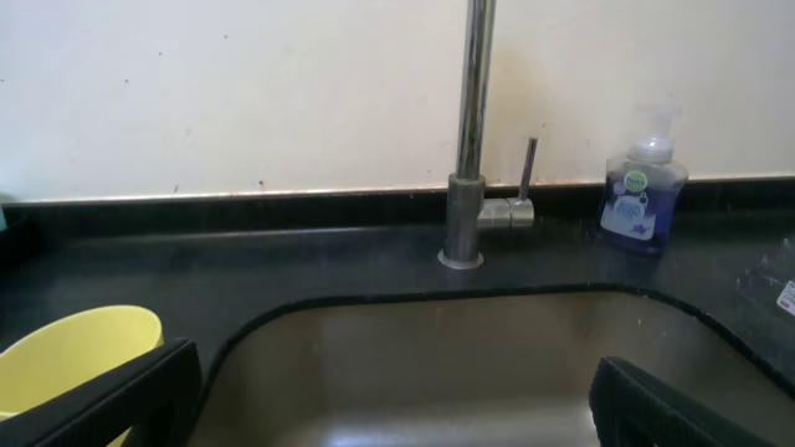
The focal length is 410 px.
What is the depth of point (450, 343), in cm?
39.1
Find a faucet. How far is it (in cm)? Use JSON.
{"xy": [472, 124], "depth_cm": 37.2}
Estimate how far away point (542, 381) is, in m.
0.40
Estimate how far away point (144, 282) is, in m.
0.41
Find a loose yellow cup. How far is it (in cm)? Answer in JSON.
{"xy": [75, 360], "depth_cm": 22.7}
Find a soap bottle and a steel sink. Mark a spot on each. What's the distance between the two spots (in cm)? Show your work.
Soap bottle: at (644, 198), depth ≈ 44.7 cm
Steel sink: at (472, 360), depth ≈ 39.8 cm
Difference in the image plane ≈ 25.8 cm
Depth difference = 44.7 − 39.8 = 4.9 cm
Distance = √(difference in the image plane² + depth difference²) = √(25.8² + 4.9²) = 26.3 cm
